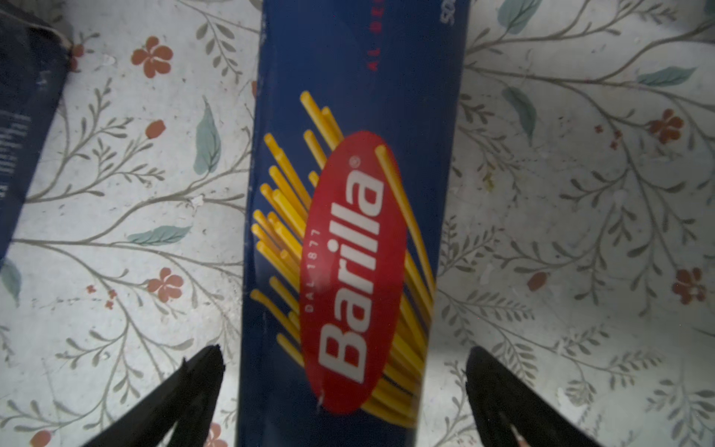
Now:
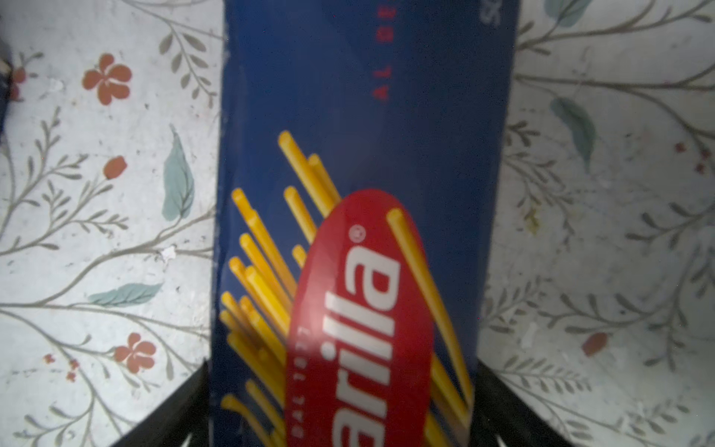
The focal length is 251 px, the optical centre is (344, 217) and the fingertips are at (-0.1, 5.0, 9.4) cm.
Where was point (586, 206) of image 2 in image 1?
[529, 171]
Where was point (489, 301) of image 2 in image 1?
[456, 245]
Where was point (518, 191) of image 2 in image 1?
[478, 159]
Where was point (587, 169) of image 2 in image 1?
[530, 143]
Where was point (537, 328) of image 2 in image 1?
[493, 268]
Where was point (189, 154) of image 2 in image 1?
[218, 120]
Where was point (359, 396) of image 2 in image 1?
[354, 278]
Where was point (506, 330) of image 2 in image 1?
[468, 270]
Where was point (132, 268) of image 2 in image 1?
[166, 213]
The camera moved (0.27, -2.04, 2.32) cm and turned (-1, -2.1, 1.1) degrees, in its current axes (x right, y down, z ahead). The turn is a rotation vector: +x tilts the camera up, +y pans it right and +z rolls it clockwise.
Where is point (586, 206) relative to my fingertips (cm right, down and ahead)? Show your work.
Same point in image 1: (529, 171)
Lens distortion: small, but non-square pixels can throw off triangulation
Estimated depth: about 9.3 cm
Right of the camera = (x - centre x) * depth / focal length = (586 - 344) * 9.3 / 251 = 9.0 cm
Down from the camera = (y - centre y) * depth / focal length = (206 - 217) * 9.3 / 251 = -0.4 cm
Offset = (right, down, depth) - fingertips = (9.0, -0.4, 9.3) - (-0.1, 5.0, 9.4) = (9.1, -5.4, -0.1) cm
Between the fingers? no
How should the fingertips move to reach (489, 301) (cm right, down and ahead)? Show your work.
Same point in image 1: (456, 245)
Lens distortion: small
With the camera's turn undone = (456, 245) rotated by (1, 2.1, -1.1) degrees = (467, 239)
Disparity in y = 239 - 301 = -62 px
Pixels from centre = 239 - 217 = 22 px
Depth = (focal length * move down - pixels from centre * move ahead) / disparity = (251 * (-2.04) - 22 * 2.32) / (-62) = (-512.04 - 51.04) / (-62) = -563.08 / (-62) = 9.1 cm
Right of the camera: about 5.3 cm
Down from the camera: about 2.8 cm
Offset = (right, down, depth) - fingertips = (5.3, 2.8, 9.1) - (-0.1, 5.0, 9.4) = (5.4, -2.2, -0.3) cm
Between the fingers? no
